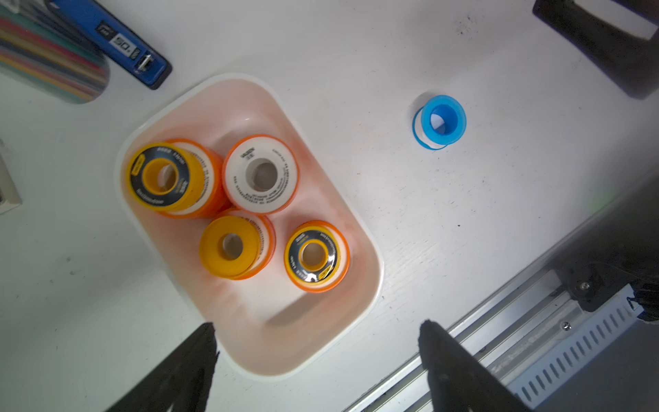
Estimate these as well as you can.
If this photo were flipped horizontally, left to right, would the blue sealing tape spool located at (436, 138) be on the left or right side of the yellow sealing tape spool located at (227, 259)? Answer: Left.
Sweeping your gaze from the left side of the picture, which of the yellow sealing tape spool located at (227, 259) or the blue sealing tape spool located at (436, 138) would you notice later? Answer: The blue sealing tape spool.
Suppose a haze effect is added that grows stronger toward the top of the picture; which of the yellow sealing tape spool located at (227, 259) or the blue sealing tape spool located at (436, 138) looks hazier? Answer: The blue sealing tape spool.
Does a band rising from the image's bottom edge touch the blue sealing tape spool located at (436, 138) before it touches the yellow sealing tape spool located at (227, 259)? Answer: No.
